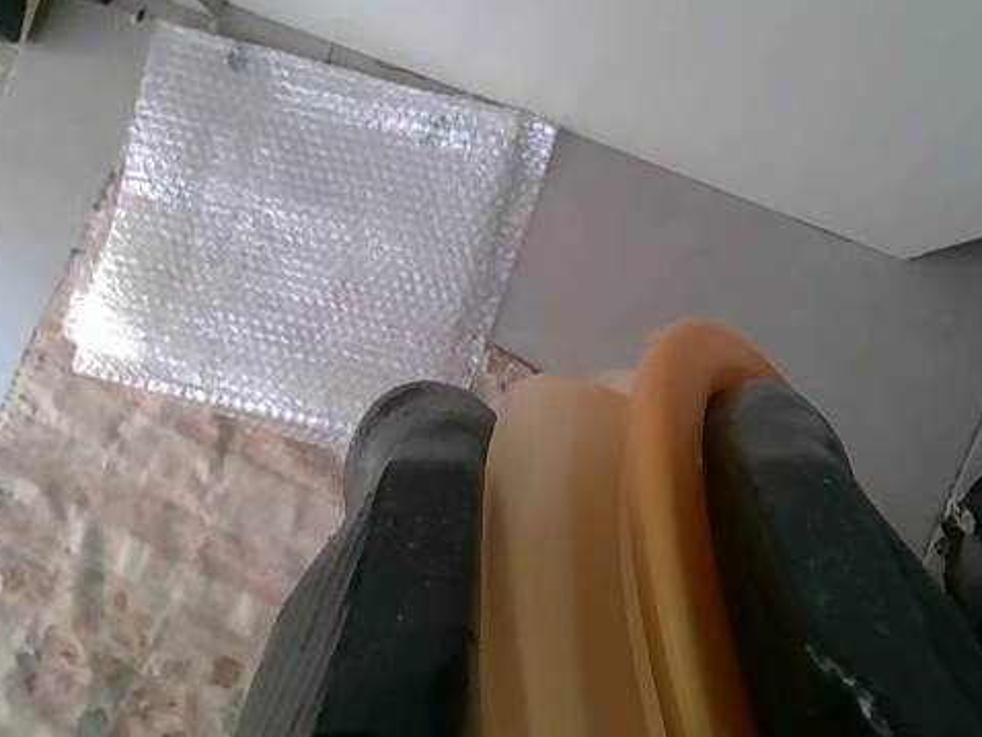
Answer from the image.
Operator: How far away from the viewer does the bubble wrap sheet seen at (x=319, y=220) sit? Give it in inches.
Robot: approx. 25.0 in
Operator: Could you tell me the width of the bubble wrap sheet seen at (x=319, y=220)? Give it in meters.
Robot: approx. 0.310 m
